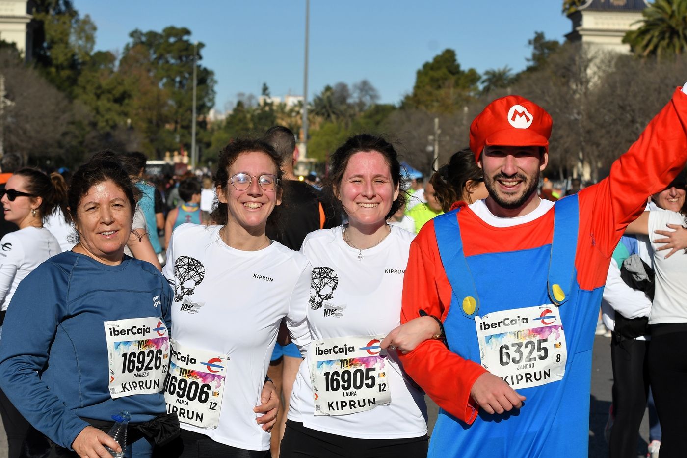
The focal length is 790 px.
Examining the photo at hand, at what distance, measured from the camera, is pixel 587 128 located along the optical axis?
48062 mm

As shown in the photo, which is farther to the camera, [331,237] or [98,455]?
[331,237]

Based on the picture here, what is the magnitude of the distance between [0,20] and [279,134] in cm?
7286

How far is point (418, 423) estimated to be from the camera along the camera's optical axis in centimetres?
361

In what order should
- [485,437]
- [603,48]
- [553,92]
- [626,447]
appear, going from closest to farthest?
[485,437] → [626,447] → [553,92] → [603,48]

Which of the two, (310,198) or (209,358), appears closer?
(209,358)

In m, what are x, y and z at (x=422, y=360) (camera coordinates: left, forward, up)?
(-0.30, 3.03, -0.50)

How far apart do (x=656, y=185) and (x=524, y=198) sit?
1.62 ft

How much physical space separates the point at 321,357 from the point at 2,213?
437cm

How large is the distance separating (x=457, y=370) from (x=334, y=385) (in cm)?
87

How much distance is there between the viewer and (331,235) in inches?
155

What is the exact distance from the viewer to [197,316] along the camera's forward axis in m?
3.64

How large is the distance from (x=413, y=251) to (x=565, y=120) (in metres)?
48.7

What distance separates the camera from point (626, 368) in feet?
18.0

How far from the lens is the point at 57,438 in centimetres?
301

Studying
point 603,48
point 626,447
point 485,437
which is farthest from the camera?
point 603,48

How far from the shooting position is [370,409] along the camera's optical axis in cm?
357

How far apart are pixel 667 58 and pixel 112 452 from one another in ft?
168

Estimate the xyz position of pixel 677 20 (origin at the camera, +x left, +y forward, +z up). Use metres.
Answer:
(-21.84, 51.91, 13.62)

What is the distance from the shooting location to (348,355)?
361 cm

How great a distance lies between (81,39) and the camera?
226 feet

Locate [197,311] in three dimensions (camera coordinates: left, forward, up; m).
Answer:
(0.67, 3.65, -0.38)
